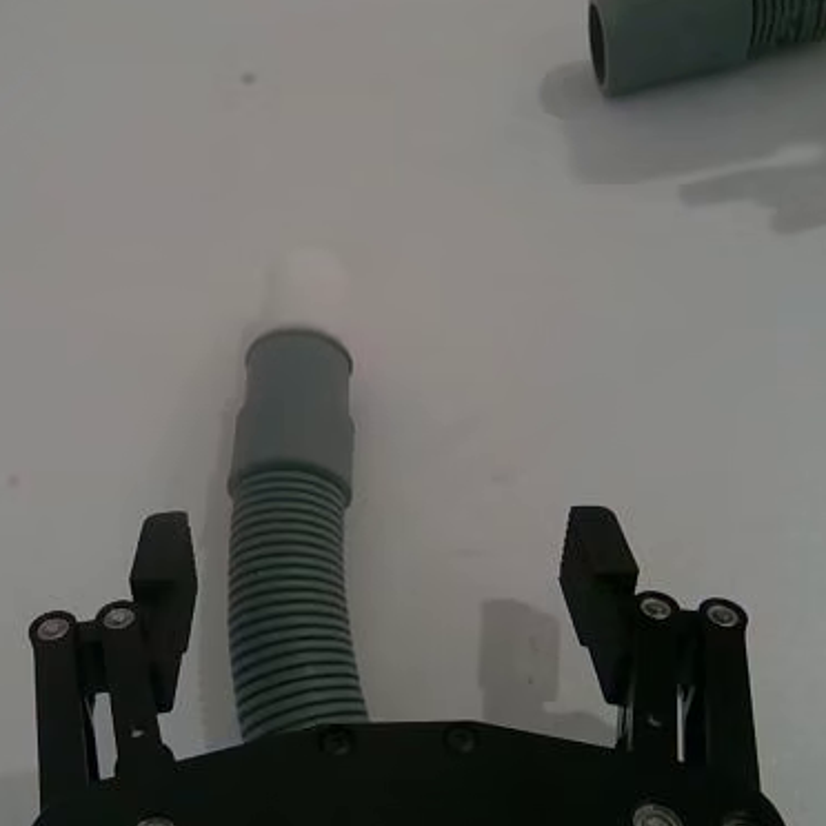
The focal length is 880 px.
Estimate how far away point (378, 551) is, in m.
0.224
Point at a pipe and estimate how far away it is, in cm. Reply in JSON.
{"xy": [296, 613], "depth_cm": 18.4}
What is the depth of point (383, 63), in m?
0.331
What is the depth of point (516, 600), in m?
0.208
